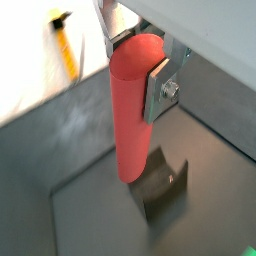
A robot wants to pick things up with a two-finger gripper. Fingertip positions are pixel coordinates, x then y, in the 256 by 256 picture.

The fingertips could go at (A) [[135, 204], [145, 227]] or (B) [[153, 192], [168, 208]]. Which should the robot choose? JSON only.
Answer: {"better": "B", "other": "off_balance"}

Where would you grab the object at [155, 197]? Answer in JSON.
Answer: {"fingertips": [[160, 186], [175, 207]]}

